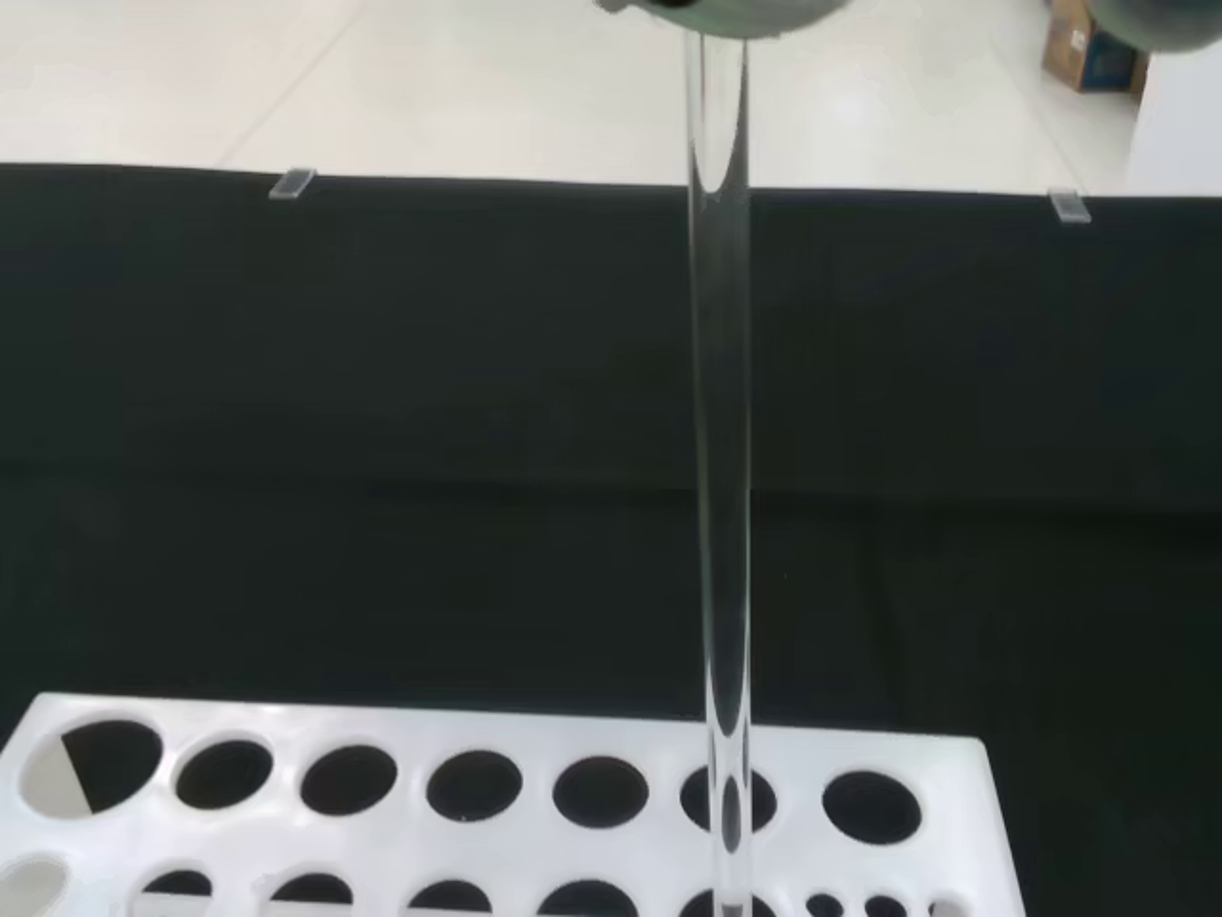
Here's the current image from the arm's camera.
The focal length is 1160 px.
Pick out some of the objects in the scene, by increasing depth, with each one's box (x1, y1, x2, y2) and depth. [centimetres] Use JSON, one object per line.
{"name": "white plastic test tube rack", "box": [0, 695, 1023, 917], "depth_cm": 24.8}
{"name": "clear plastic clip", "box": [1048, 189, 1092, 224], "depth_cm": 74.6}
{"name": "clear plastic clip", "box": [269, 168, 317, 201], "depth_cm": 77.7}
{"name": "brown cardboard box", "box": [1043, 0, 1136, 92], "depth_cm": 303.0}

